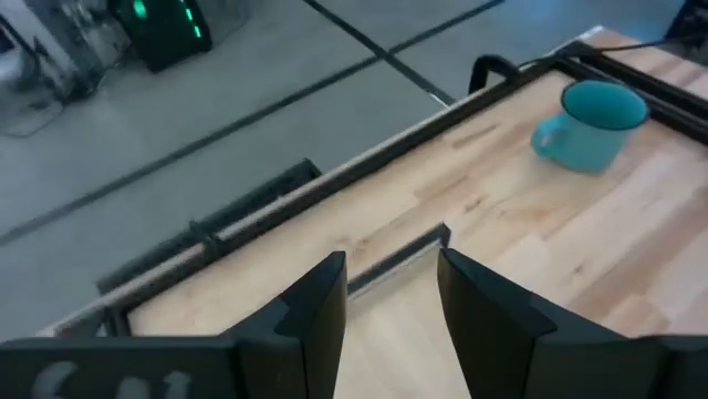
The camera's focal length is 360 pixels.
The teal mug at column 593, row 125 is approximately 10.2 cm in width.
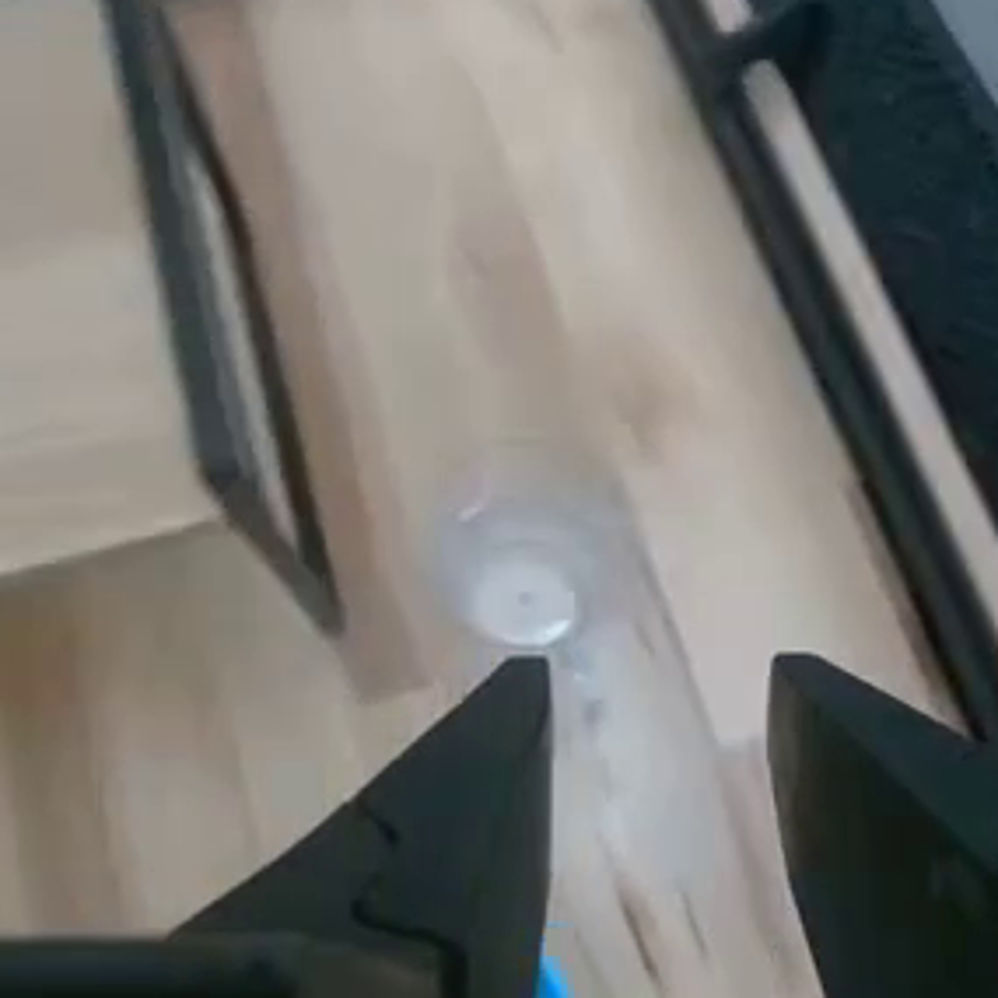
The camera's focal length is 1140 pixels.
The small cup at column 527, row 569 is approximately 7.9 cm in width.
